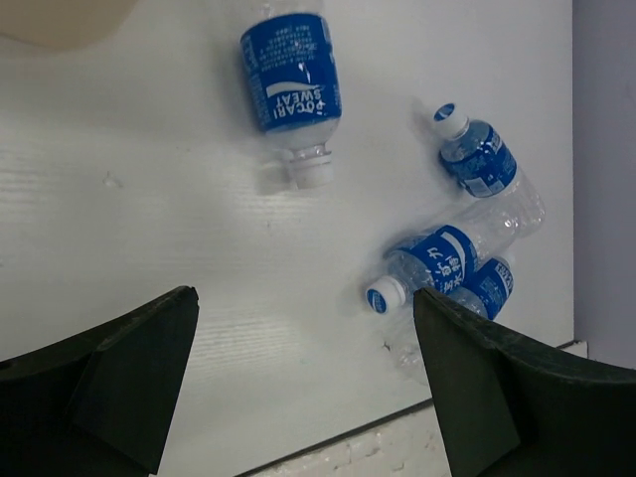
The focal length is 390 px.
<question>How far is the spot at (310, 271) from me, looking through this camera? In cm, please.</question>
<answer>33.2 centimeters</answer>
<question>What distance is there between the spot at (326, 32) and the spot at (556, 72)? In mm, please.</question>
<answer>591 millimeters</answer>
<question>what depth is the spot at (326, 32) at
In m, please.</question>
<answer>0.266 meters</answer>
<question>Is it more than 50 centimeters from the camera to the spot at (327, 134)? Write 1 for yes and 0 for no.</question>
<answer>0</answer>
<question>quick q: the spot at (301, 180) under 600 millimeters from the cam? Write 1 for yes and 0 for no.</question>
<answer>1</answer>
